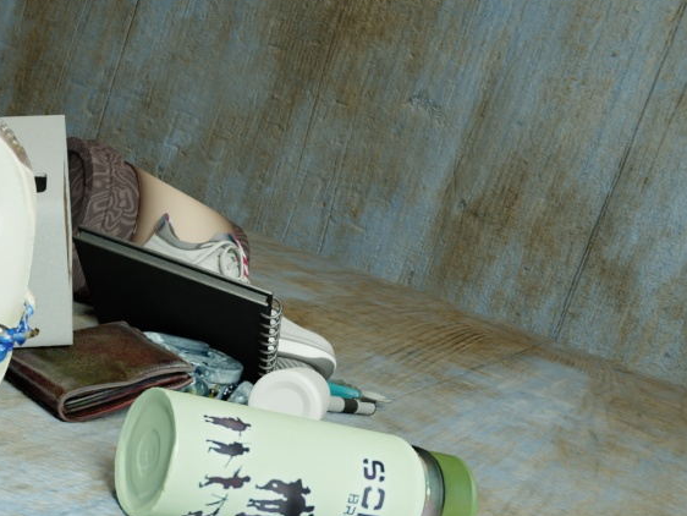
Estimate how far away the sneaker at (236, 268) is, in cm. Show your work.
Opposite edges: (159, 217), (335, 363)
Real span across the line of sight ≈ 22.0 cm
Span in pixels = √((335 - 159)² + (363 - 217)²) = 229 px
Focal length ≈ 1120 px
Depth = focal length · real span / span in pixels = 1120 · 22.0 / 229 = 107.6 cm
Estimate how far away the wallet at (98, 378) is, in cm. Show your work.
Opposite edges: (6, 377), (192, 368)
Real span across the line of sight ≈ 13.8 cm
Span in pixels = √((192 - 6)² + (377 - 368)²) = 186 px
Depth = focal length · real span / span in pixels = 1120 · 13.8 / 186 = 83.1 cm
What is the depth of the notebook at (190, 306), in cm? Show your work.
Opposite edges: (77, 258), (279, 340)
Real span across the line of sight ≈ 18.5 cm
Span in pixels = √((279 - 77)² + (340 - 258)²) = 218 px
Depth = focal length · real span / span in pixels = 1120 · 18.5 / 218 = 95.0 cm
